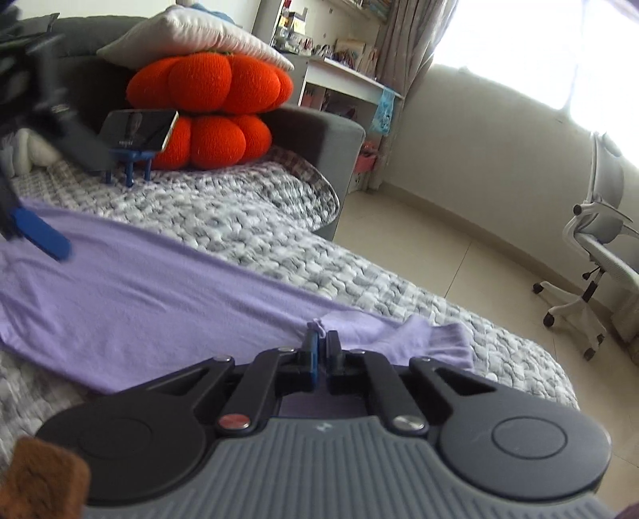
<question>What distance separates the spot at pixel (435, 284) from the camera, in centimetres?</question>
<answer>119.1 centimetres</answer>
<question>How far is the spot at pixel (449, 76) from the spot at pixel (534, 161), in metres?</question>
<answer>0.793 metres</answer>
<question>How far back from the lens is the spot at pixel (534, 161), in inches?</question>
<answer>57.0 inches</answer>
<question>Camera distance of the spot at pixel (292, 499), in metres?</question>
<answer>0.036 metres</answer>
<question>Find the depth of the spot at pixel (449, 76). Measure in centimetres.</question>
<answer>156.2 centimetres</answer>
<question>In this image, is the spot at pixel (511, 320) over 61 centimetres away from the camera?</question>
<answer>Yes</answer>
